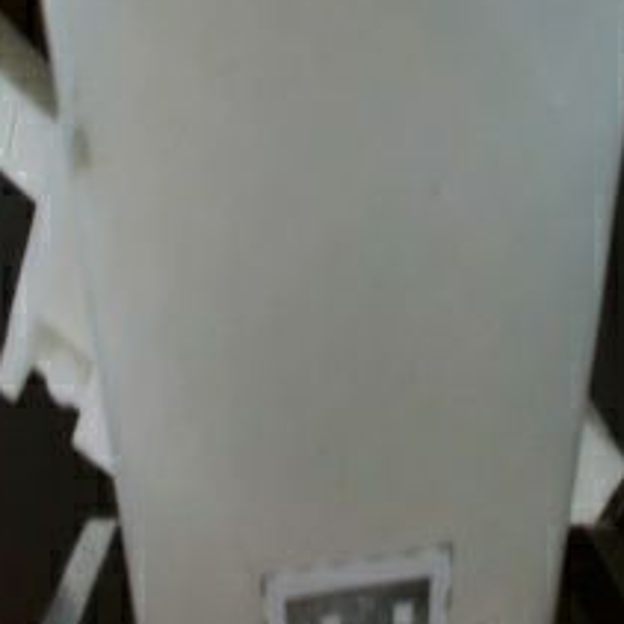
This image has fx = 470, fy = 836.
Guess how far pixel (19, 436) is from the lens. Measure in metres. 0.25
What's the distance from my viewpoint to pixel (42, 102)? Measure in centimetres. 18
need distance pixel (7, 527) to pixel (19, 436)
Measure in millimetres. 38
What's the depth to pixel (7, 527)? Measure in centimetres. 26
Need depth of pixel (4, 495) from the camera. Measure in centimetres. 26
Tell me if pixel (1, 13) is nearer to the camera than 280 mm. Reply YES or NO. YES
